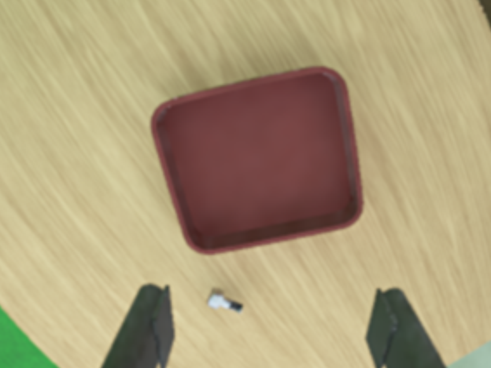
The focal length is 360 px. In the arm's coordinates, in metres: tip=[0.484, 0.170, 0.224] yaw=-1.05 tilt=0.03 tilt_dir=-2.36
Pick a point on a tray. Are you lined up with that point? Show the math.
Tray: at (261, 160)
Spot straight below the gripper: (263, 166)
Gap right in the image ≈ -0.002 m
Gap up in the image ≈ 0.005 m
Image right, in the arm's axes = (cos(yaw), sin(yaw)) = (cos(-1.05), sin(-1.05)) = (0.498, -0.867)
Image up, in the arm's axes = (-sin(yaw), cos(yaw)) = (0.867, 0.498)
Move = gap right * image right + gap up * image up = -0.002 * (0.498, -0.867) + 0.005 * (0.867, 0.498) = (0.003, 0.004) m
Goal = tip + move = (0.484, 0.170) + (0.003, 0.004) = (0.487, 0.174) m
Length of the move = sqrt(0.003^2 + 0.004^2) = 0.005 m
Lined up (within 0.02 m)? 0.005 < 0.02, so yes
